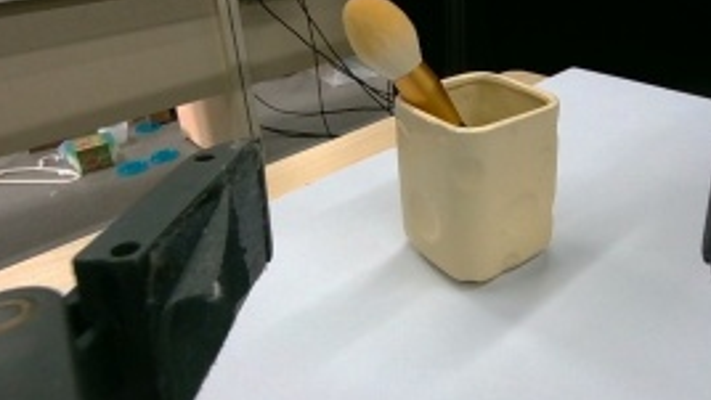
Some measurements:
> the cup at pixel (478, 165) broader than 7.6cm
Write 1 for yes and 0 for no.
1
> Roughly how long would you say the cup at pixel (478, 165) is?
14.0cm.
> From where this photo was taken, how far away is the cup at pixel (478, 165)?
32.2cm.
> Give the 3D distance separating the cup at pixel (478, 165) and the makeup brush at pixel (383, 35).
9.0cm.
